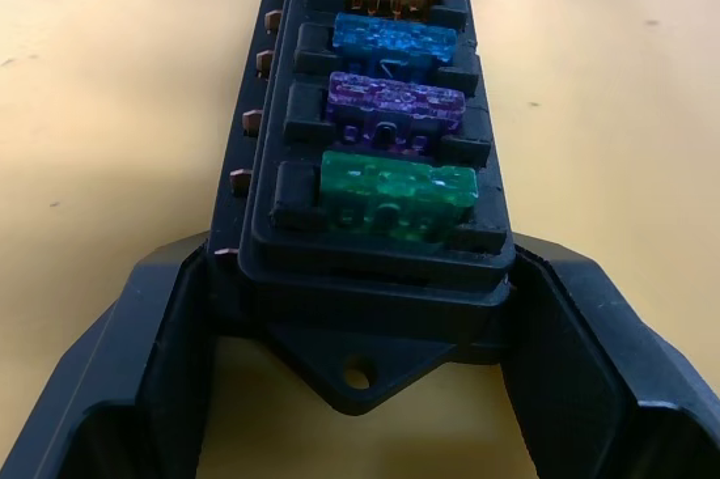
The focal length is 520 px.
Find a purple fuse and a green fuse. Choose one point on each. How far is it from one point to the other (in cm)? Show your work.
Purple fuse: pixel (396, 115), depth ≈ 8.4 cm
Green fuse: pixel (369, 194), depth ≈ 7.1 cm
Offset in the image plane ≈ 1.4 cm
Depth offset = 8.4 - 7.1 = 1.3 cm
Total distance = √(offset in the image plane² + depth offset²) = √(1.4² + 1.3²) = 1.9 cm
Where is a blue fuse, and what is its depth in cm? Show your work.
Position in the image: (381, 49)
Edge pixels: (332, 41), (452, 56)
Size in pixels = √((452 - 332)² + (56 - 41)²) = 121 px
Real size ≈ 2.3 cm
Depth = focal length × real size / size in pixels = 520 × 2.3 / 121 = 9.9 cm
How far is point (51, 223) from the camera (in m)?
0.105
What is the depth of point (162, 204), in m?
0.109
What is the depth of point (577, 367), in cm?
6.4
